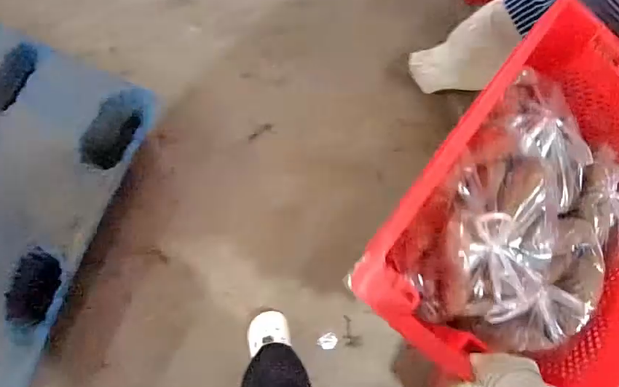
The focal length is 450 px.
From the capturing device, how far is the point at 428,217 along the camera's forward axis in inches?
22.74

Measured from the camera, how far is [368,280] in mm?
482

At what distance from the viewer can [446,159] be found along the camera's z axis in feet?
1.725

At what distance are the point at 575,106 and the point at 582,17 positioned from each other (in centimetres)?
18.4

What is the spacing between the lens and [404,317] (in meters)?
0.472

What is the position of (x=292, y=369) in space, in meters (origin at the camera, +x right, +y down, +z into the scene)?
(-0.040, 0.393, 0.950)

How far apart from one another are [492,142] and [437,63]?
2.233 ft

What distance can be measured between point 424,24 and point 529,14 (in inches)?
21.78

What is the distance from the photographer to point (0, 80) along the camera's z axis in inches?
40.56

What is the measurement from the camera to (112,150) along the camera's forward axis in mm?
1072

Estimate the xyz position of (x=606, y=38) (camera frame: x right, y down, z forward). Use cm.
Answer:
(49.9, -27.4, 60.3)

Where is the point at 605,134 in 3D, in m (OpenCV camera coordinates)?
(0.567, -0.124, 0.722)

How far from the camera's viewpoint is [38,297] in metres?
0.930

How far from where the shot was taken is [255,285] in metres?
1.206

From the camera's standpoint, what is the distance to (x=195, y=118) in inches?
51.71
